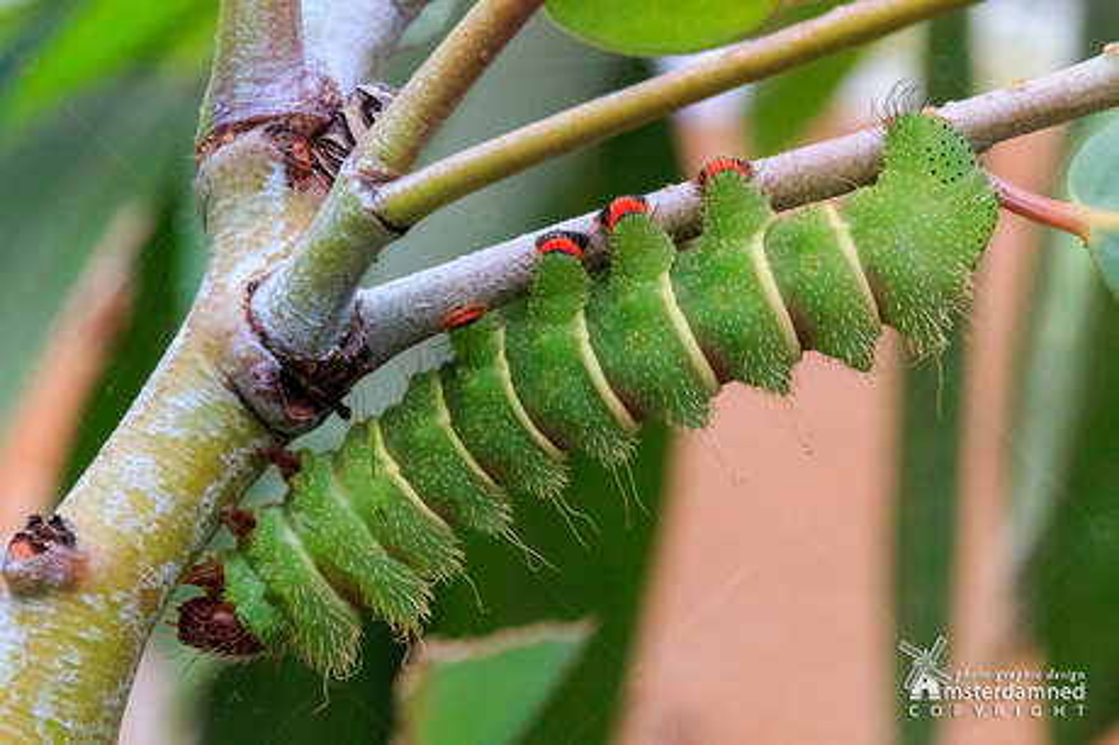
what is distance between the spot at pixel (195, 502) and the thin twig located at (1044, 208)
(Unit: cm) Answer: About 8.0 centimetres.
Which is closer: the spot at pixel (259, 585), the spot at pixel (195, 502)? Answer: The spot at pixel (195, 502).
Camera distance of the thin twig located at (1044, 208) (cm)? Answer: About 10.7 centimetres.
So how far away from us is the spot at pixel (227, 122) in this picture (cm)? Answer: About 11.3 centimetres.
how far the spot at pixel (227, 122) from the spot at pixel (597, 398)
(Unit: cm) Answer: About 4.5 centimetres.
What's the distance to the spot at pixel (597, 398) from the camera position (cm)? Answer: About 12.0 centimetres.
